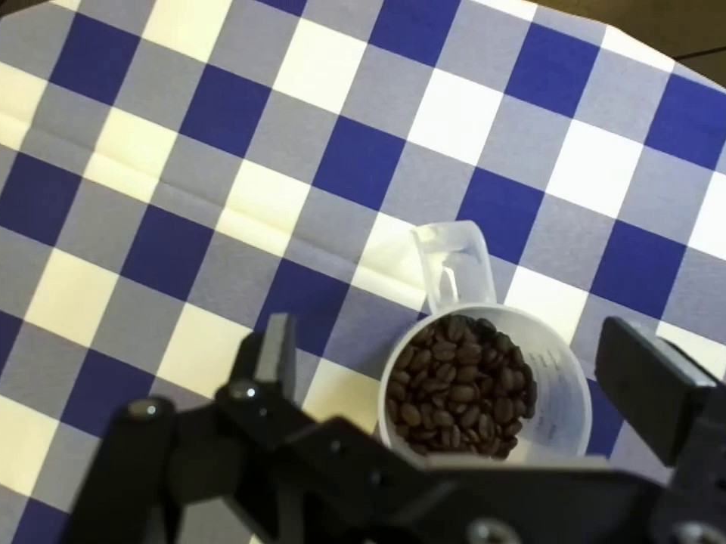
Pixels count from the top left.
Find the distance between the spot at column 215, row 473 and the camera. (in millimeters) Just the number.

112

Tell me how far into the scene the spot at column 137, row 352 sits, measured from the camera. (in millimeters) Just the number.

299

ok so the plastic measuring jug at pixel column 563, row 386 and the spot at column 172, row 251, which one is further away from the camera in this shot

spot at column 172, row 251

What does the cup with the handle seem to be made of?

Translucent plastic

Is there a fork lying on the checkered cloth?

No, there is no fork on the cloth.

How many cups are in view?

Just one

What depth would a depth sensor at the camera report for the spot at column 628, row 47? (in millimeters) Just the number.

314

